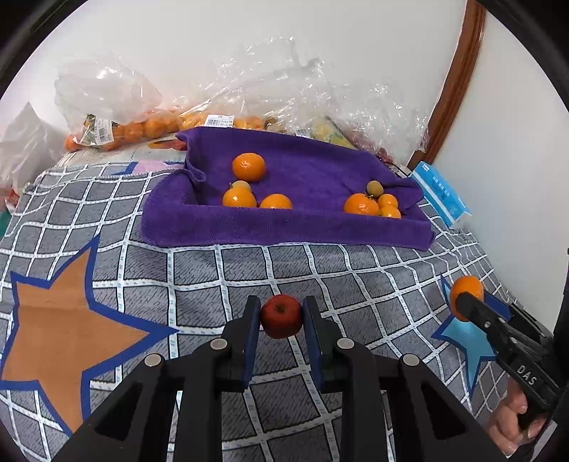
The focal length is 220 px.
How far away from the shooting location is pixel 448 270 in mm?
247

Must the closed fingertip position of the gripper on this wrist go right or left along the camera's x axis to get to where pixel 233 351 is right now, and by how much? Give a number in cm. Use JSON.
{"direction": "left", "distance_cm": 1.8}

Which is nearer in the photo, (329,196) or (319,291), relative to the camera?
(319,291)

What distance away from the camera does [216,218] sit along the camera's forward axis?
0.565ft

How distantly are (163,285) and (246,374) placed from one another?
108 mm

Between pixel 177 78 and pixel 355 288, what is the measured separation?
1.576ft

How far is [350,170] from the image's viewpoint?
14.71 inches

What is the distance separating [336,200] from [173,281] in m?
0.226

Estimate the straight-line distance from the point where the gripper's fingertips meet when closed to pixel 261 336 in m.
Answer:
0.033

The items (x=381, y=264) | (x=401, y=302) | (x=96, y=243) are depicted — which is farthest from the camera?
(x=381, y=264)

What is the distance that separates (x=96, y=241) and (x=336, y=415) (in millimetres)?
239

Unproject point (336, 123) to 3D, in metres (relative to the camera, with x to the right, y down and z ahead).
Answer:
(0.114, -0.251, 0.384)

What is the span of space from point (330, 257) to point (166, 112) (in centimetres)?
40.0

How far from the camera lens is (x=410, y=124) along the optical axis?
432mm

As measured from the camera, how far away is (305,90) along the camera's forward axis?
35.6 centimetres

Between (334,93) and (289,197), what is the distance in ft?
0.910

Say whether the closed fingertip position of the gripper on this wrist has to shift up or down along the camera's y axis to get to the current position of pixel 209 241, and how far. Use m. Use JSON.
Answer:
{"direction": "up", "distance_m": 0.039}

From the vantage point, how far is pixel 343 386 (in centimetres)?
6.6

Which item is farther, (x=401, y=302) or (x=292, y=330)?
(x=401, y=302)

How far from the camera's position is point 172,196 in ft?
0.534

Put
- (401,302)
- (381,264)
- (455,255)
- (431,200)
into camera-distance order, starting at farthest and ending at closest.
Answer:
(431,200)
(455,255)
(381,264)
(401,302)

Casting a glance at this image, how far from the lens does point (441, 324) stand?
183 mm

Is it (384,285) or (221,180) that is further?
(221,180)

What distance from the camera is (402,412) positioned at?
0.048 meters

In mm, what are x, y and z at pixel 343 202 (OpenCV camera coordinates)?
(87, -62, 290)

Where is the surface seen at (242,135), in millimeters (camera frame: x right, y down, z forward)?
(-60, -174, 306)

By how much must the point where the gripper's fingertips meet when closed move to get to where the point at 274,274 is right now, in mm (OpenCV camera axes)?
(-6, -11, 55)
